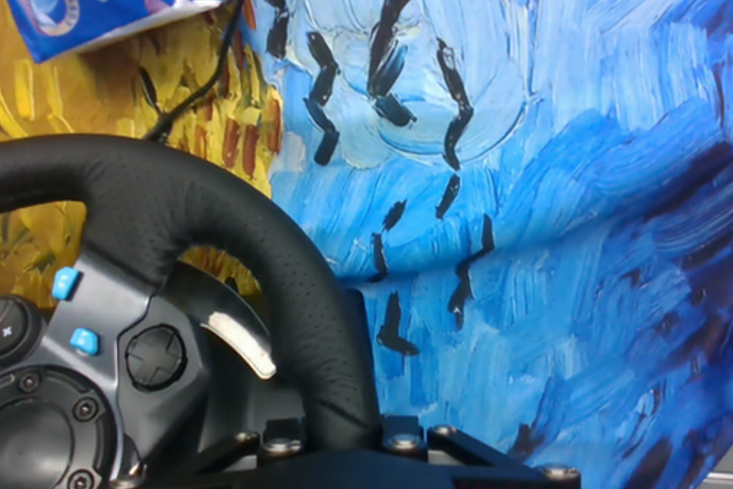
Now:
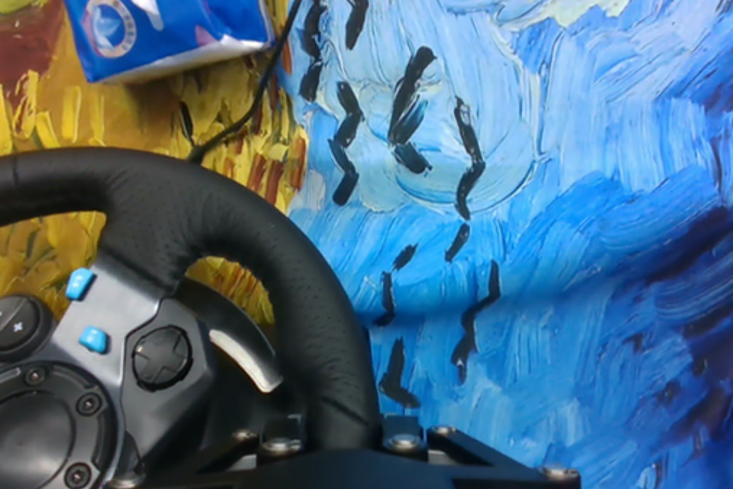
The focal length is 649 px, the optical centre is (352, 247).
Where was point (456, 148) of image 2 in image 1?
[441, 95]
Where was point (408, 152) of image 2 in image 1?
[390, 104]
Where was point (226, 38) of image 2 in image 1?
[178, 0]
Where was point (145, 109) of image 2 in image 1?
[102, 77]
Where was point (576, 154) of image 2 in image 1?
[569, 91]
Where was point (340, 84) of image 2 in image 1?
[310, 35]
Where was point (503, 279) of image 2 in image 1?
[497, 233]
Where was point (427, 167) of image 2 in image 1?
[411, 118]
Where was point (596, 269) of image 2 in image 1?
[592, 215]
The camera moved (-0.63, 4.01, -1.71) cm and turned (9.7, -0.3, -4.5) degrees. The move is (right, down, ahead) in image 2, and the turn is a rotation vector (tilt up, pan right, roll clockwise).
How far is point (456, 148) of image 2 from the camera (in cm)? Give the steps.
In image 1: (441, 95)
Lens distortion: small
Without the rotation = (441, 95) rotated by (-9.7, 0.3, 4.5) degrees = (449, 215)
Shift in y = 215 − 148 = 67 px
Pixels from centre = 215 − 247 = -32 px
Depth = (focal length × move down − pixels from centre × move ahead) / shift = (649 × 4.01 − (-32) × (-1.71)) / 67 = (2602.49 − 54.72) / 67 = 2547.77 / 67 = 38.0 cm
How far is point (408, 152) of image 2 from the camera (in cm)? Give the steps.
In image 1: (390, 104)
Lens distortion: small
Without the rotation = (390, 104) rotated by (-9.7, 0.3, 4.5) degrees = (399, 219)
Shift in y = 219 − 152 = 67 px
Pixels from centre = 219 − 247 = -28 px
Depth = (focal length × move down − pixels from centre × move ahead) / shift = (649 × 4.01 − (-28) × (-1.71)) / 67 = (2602.49 − 47.88) / 67 = 2554.61 / 67 = 38.1 cm
